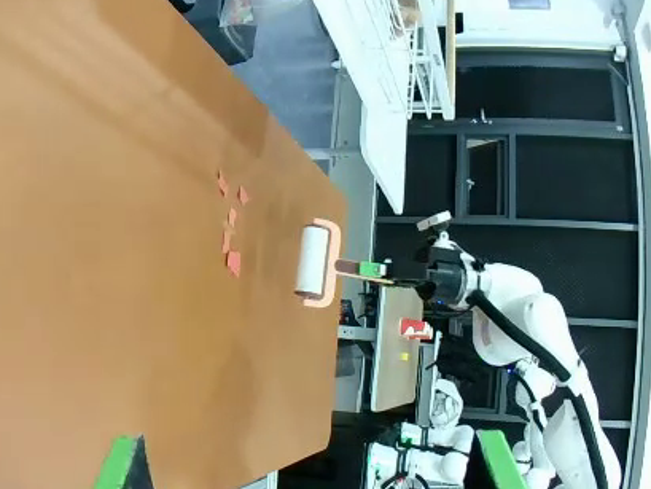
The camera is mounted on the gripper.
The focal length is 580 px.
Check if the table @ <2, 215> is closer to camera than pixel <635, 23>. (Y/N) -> Y
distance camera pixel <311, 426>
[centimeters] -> 114.2 cm
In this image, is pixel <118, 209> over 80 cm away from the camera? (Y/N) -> N
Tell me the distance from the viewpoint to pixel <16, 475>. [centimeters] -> 38.8 cm
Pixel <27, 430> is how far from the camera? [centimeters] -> 40.5 cm
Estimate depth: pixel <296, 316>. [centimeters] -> 104.6 cm
